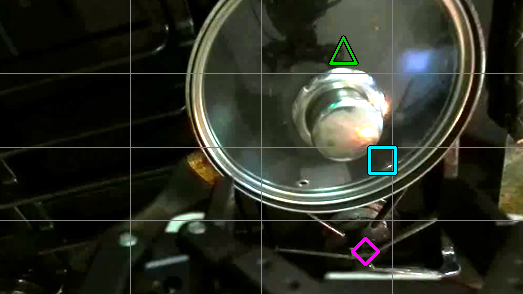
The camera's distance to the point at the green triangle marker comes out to 0.25 meters.
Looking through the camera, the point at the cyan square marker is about 0.31 meters away.
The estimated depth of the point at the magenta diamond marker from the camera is 0.45 meters.
